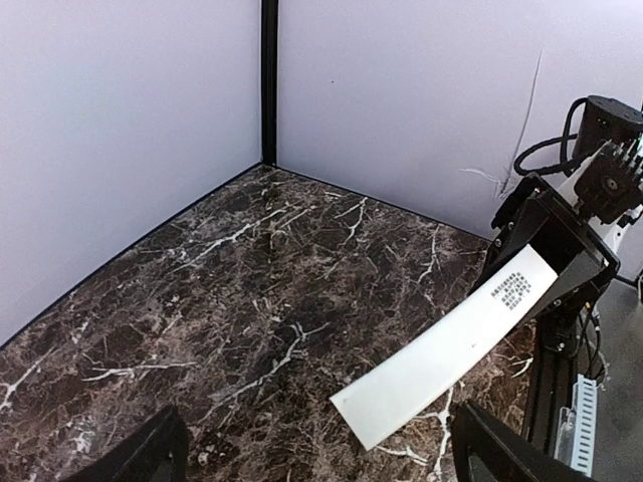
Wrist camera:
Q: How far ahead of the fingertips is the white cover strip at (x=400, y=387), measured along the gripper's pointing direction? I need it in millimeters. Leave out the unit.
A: 40
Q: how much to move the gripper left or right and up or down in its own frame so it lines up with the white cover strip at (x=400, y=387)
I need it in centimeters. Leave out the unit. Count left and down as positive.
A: (-3.6, 2.8)
